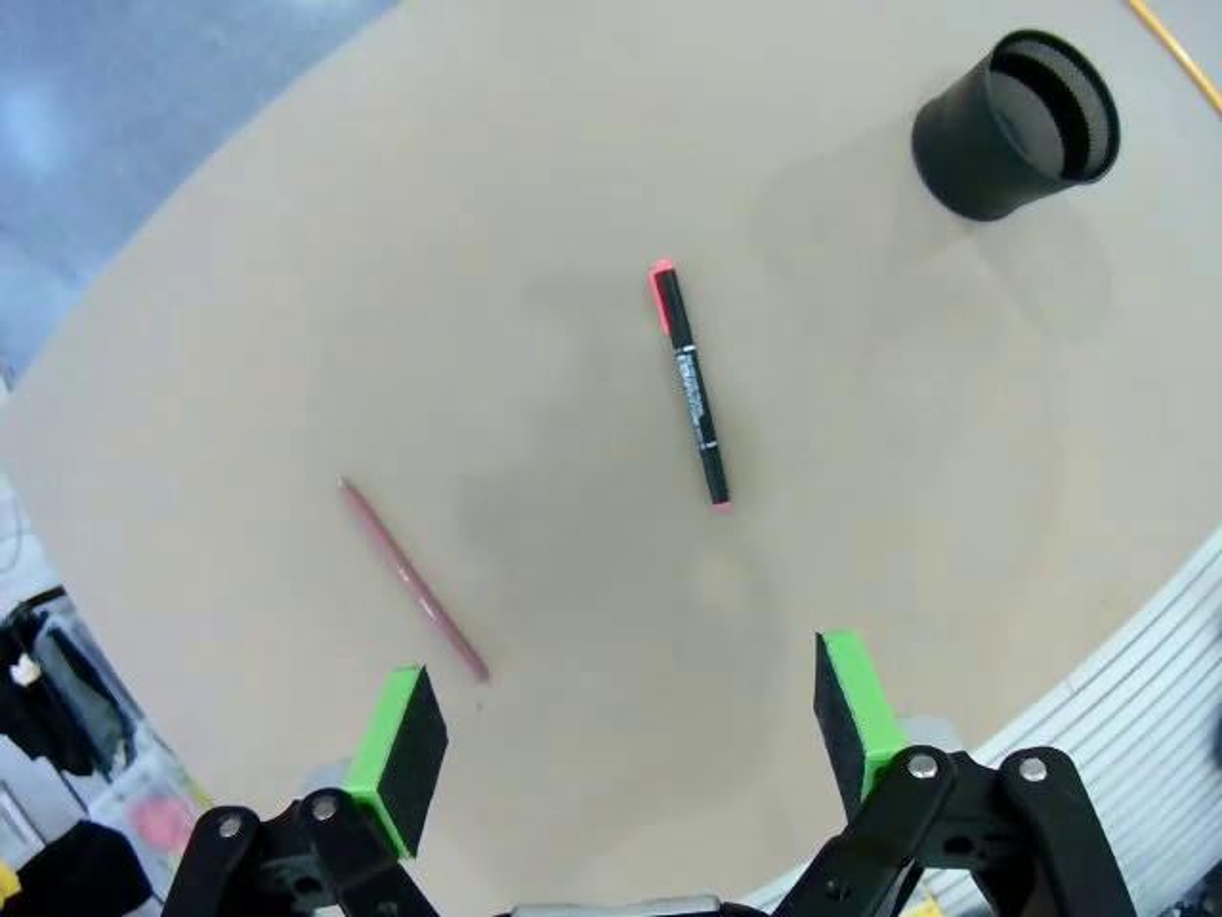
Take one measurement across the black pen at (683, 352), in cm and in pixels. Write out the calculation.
Physical size ≈ 13.7 cm
Edge pixels: (659, 260), (725, 508)
Size in pixels = sqrt((725 - 659)^2 + (508 - 260)^2) = 257 px
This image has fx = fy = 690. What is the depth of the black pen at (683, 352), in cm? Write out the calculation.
Distance = focal length * physical size / size in pixels = 690 * 13.7 / 257 = 36.8 cm
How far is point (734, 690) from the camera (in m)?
0.39
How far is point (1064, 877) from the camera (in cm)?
6.4
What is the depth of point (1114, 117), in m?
0.25
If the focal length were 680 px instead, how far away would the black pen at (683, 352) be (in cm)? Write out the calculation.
Distance = focal length * physical size / size in pixels = 680 * 13.7 / 257 = 36.2 cm
